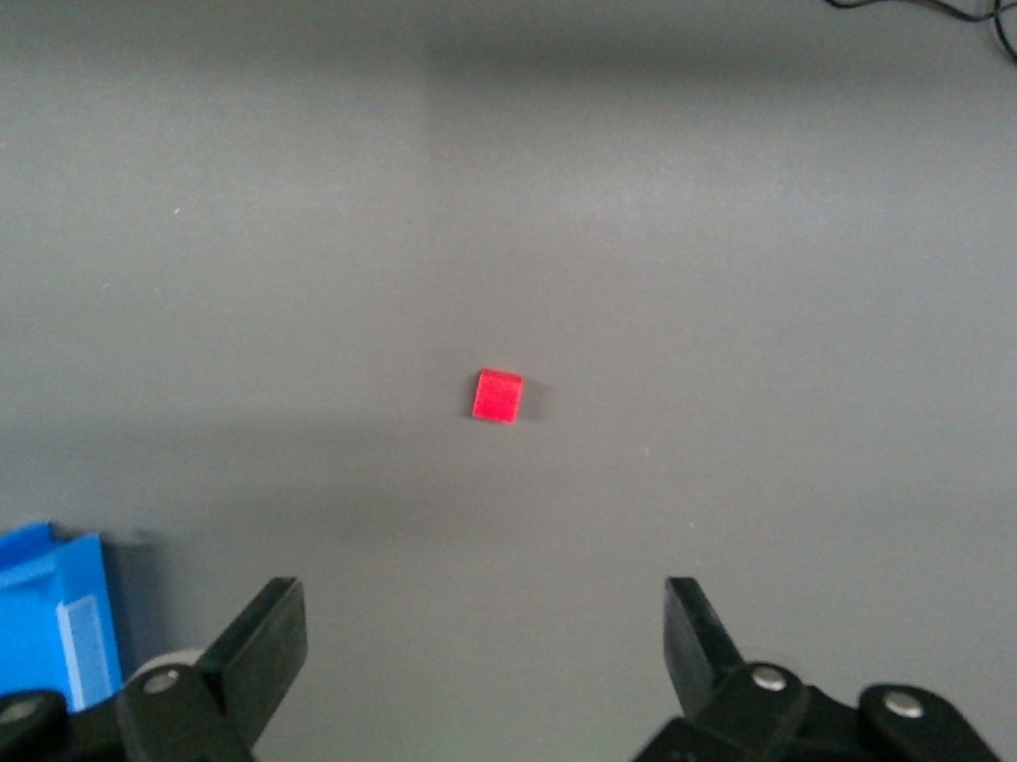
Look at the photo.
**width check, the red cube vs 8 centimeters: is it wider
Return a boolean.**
false

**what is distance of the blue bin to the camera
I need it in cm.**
53.8 centimeters

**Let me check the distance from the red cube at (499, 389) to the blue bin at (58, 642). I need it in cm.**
44.9 centimeters

